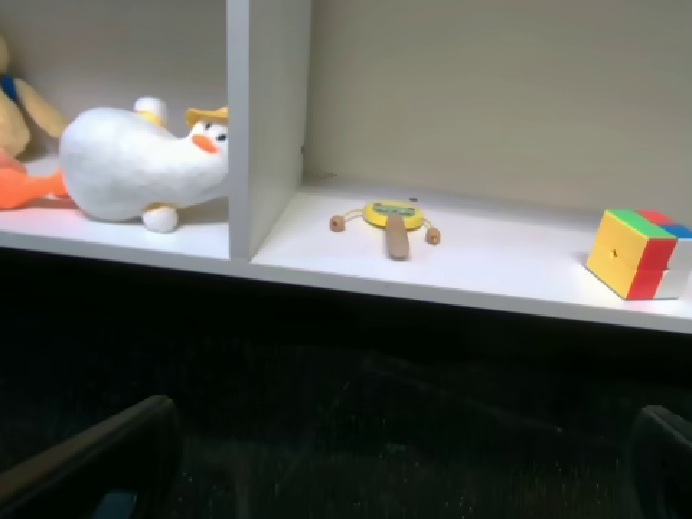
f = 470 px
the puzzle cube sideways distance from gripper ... right 157mm
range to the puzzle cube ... 315mm
